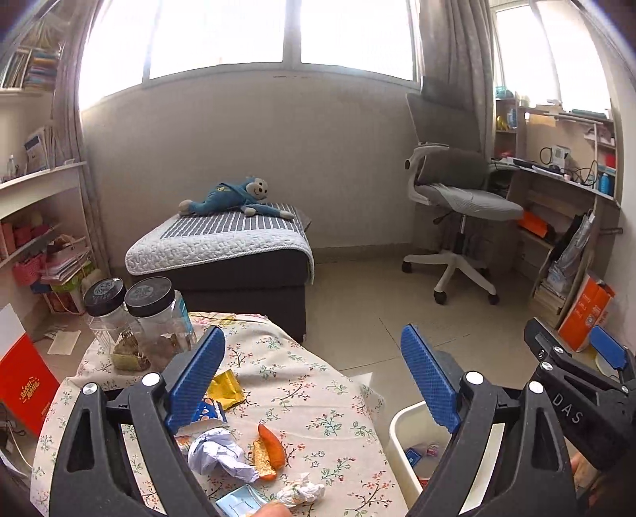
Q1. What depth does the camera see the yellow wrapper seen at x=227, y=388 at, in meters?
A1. 0.340 meters.

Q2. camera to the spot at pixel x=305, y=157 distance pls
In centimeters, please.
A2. 113.7 centimeters.

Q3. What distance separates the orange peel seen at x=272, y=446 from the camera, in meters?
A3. 0.255 meters.

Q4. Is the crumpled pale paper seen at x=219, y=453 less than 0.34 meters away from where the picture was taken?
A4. Yes.

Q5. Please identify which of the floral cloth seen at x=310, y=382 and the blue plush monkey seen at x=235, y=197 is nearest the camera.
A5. The floral cloth.

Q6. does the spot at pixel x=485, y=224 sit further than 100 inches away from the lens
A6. No.

